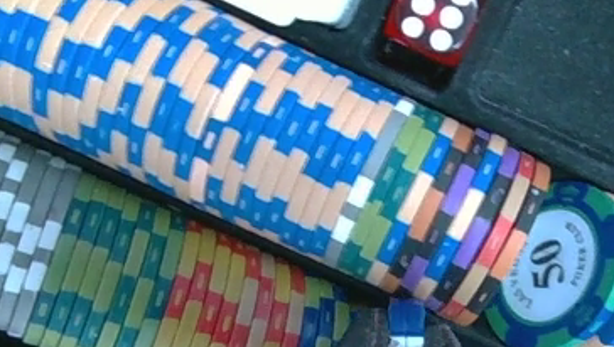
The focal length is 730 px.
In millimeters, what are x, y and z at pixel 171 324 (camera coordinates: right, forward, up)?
(-27, 150, -31)

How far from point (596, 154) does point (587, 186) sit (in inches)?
1.08

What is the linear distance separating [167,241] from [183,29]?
0.137ft

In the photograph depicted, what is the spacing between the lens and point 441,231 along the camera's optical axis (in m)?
0.137

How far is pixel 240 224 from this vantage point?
14.9 cm

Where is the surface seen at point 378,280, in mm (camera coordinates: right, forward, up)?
(14, 143, -21)

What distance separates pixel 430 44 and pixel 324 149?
3.4 cm

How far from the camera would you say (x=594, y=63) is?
167 mm

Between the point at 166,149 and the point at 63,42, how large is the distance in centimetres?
2.6

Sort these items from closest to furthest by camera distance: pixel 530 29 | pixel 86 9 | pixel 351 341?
1. pixel 351 341
2. pixel 86 9
3. pixel 530 29

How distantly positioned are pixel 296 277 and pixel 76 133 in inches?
2.02

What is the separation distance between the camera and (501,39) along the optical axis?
0.168m

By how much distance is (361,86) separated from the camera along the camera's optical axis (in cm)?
14.5

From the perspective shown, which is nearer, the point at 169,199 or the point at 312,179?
the point at 312,179

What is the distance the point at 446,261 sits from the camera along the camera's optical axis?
13.8cm

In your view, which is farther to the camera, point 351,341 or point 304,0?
point 304,0

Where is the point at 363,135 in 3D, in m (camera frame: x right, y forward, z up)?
(0.011, 0.139, 0.007)

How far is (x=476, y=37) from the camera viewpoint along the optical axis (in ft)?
0.505

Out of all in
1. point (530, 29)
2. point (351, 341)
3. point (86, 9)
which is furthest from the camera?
point (530, 29)

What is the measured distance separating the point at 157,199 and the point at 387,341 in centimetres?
6.4

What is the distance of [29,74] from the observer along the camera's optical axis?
0.478 feet

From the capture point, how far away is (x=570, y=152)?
15.3cm

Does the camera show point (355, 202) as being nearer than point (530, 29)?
Yes
